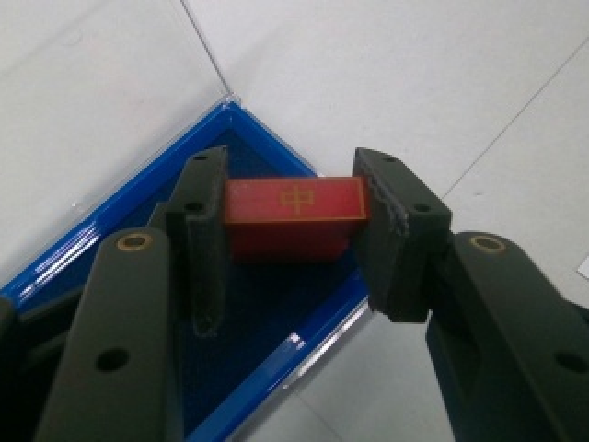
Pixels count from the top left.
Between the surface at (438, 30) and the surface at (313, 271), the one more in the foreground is the surface at (313, 271).
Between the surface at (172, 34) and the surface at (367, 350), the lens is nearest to the surface at (367, 350).
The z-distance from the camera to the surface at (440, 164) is 151 mm.
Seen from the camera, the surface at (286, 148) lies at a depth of 137 mm.
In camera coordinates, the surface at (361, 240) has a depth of 106 mm.
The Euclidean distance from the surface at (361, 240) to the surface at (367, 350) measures 44 mm.
